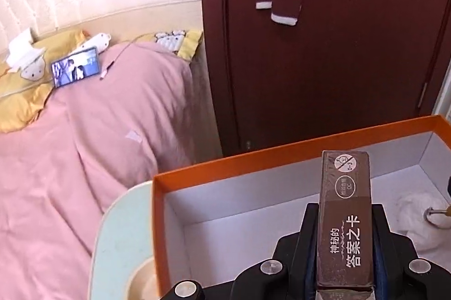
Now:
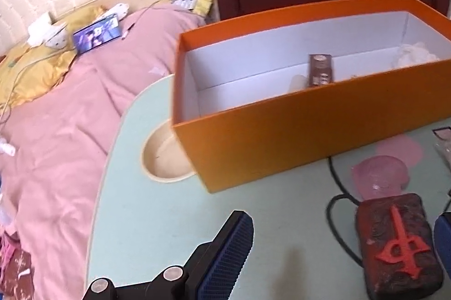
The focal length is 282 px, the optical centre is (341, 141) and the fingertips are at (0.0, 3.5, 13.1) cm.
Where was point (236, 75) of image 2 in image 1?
[225, 212]
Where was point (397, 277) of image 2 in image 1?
out of view
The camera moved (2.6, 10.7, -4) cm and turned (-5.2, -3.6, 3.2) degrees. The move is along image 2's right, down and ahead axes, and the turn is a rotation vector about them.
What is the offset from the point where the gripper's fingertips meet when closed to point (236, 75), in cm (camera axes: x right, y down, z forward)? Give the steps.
Match in image 1: (225, 212)
Lens distortion: too large to triangulate
Estimated depth ≈ 25.8 cm
Right of the camera ≈ -10.4 cm
Down from the camera ≈ -6.5 cm
From the fingertips = (right, down, depth) - fingertips = (-10.4, -6.5, 25.8) - (0.0, 3.5, 13.1) = (-10.4, -10.0, 12.7) cm
Between the fingers? no
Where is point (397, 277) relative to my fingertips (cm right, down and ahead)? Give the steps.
Match in image 1: out of view, so can't triangulate
Estimated depth ≈ 12.3 cm
Right of the camera ≈ 2.7 cm
Down from the camera ≈ 6.6 cm
From the fingertips = (right, down, depth) - fingertips = (2.7, 6.6, 12.3) - (0.0, 3.5, 13.1) = (2.7, 3.1, -0.8) cm
Between the fingers? no
